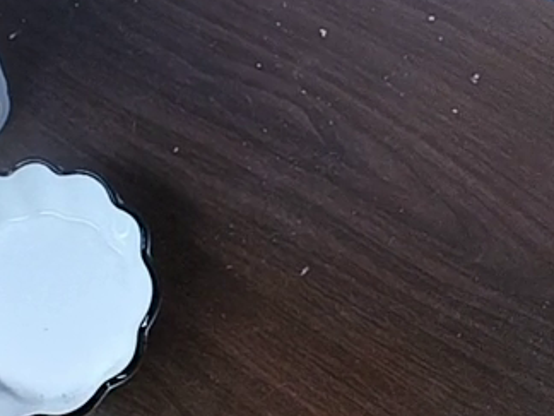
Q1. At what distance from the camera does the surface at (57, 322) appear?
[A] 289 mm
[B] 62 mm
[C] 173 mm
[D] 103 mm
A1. A

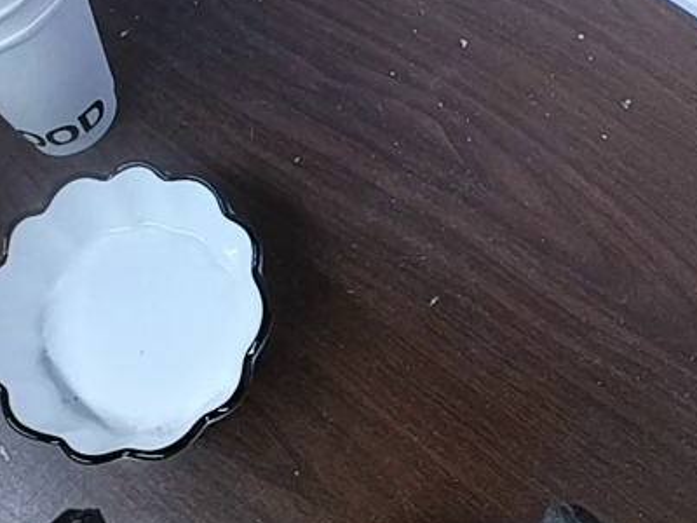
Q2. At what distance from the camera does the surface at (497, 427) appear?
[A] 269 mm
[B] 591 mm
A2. A

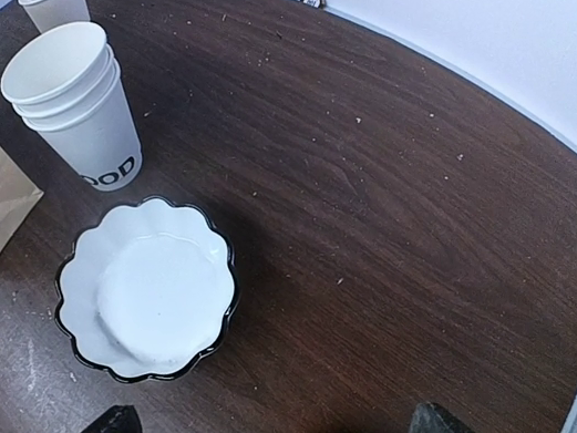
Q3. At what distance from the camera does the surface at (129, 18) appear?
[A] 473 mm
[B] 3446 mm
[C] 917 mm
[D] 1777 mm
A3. A

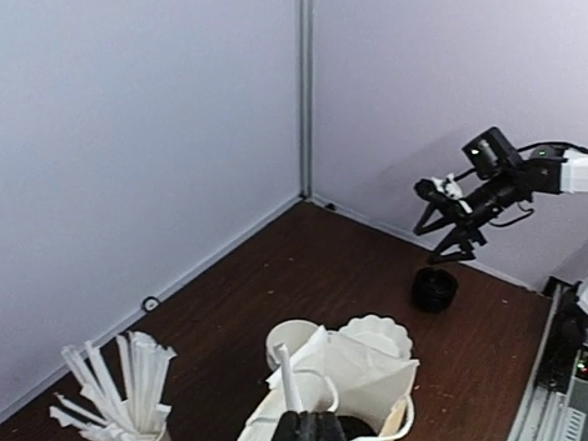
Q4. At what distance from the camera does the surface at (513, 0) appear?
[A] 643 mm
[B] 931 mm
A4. A

